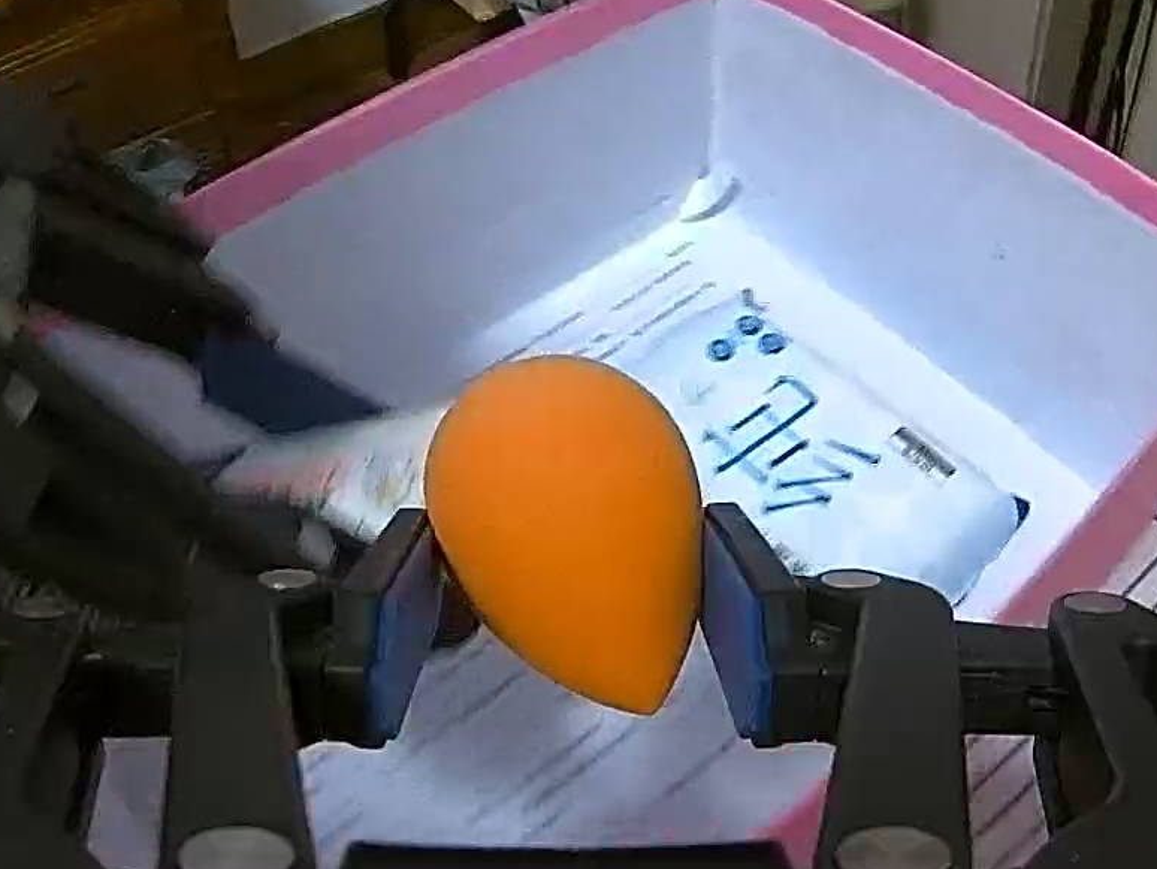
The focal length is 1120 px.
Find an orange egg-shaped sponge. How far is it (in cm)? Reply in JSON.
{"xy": [565, 513], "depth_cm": 14.3}
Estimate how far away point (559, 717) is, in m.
0.270
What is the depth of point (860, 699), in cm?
8.4
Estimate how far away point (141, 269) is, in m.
0.200
